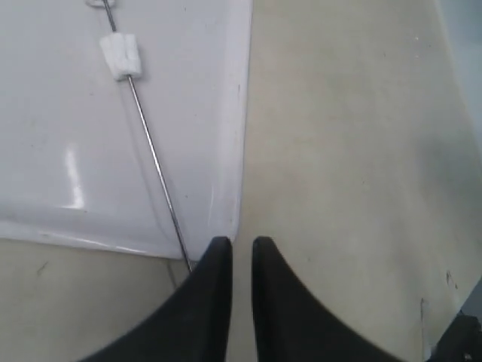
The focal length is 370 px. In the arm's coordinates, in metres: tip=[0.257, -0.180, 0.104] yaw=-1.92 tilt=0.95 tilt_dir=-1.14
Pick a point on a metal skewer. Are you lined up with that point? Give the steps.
Metal skewer: at (179, 235)
Where the gripper would land if lowered vertically: (92, 261)
Gap right in the picture ≈ 0.051 m
Gap up in the picture ≈ 0.015 m
Picture right, in the arm's axes = (cos(yaw), sin(yaw)) = (cos(-1.92), sin(-1.92)) = (-0.342, -0.940)
Picture up, in the arm's axes = (-sin(yaw), cos(yaw)) = (0.940, -0.342)
Move = gap right × picture right + gap up × picture up = 0.051 × (-0.342, -0.940) + 0.015 × (0.940, -0.342) = (-0.003, -0.053) m
New position = tip + move = (0.257, -0.180) + (-0.003, -0.053) = (0.254, -0.233) m
Distance to move = √((-0.003)² + (-0.053)²) = 0.053 m
Lined up (within 0.02 m)? 0.053 ≥ 0.02, so no
